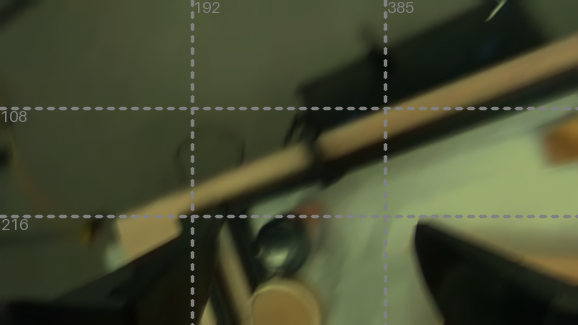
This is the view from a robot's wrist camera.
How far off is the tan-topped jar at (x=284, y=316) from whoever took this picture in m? 0.254m
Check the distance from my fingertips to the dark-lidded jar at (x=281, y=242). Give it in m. 0.147m
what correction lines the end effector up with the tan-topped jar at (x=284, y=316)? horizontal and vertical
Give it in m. 0.015m to the left, 0.131m down
